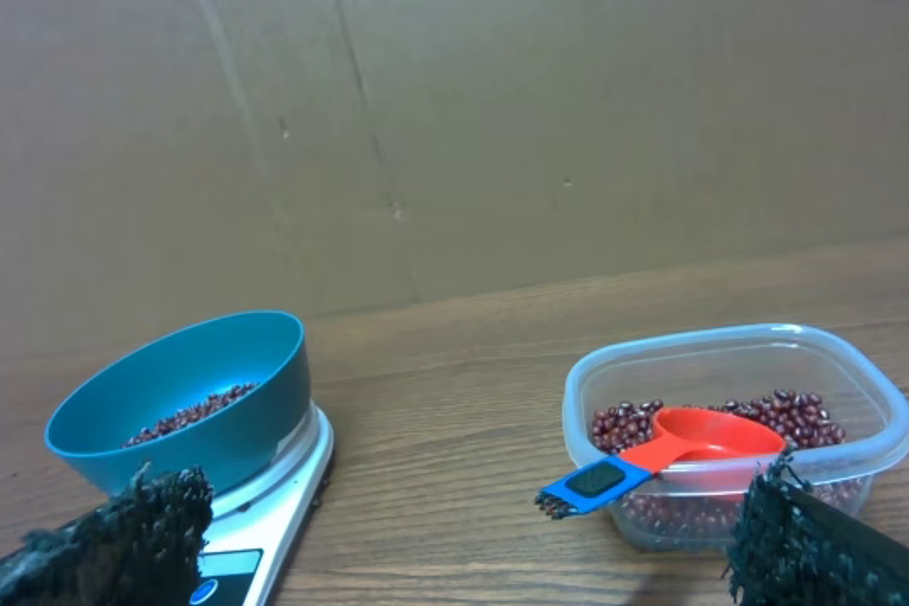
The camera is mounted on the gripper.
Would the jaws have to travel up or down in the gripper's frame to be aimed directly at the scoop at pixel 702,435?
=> Move down.
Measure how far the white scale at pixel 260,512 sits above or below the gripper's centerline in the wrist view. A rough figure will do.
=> 196 mm down in the tool frame.
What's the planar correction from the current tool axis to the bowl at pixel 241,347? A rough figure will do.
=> It's 196 mm left and 148 mm down in the gripper's frame.
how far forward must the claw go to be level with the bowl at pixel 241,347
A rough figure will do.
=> 316 mm or so.
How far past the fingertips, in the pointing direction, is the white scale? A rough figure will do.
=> About 187 mm, forward only.
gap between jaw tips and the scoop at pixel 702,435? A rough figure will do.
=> It's 223 mm.
